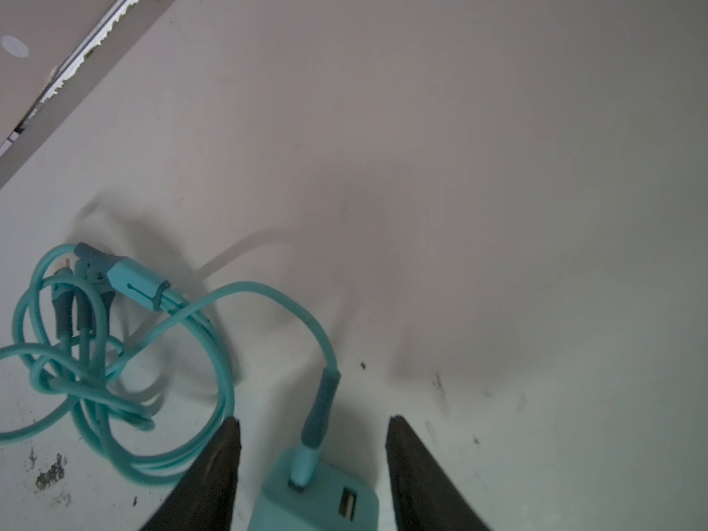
the teal coil near (94, 350) approach depth from the fingertips - 3 centimeters
lens-to-teal plug near (317, 501) distance - 10 centimeters
the teal coil near (94, 350) lateral offset from jaws - left: 9 centimeters
claw alignment to the teal plug near (317, 501) - right: 0 centimeters, down: 2 centimeters
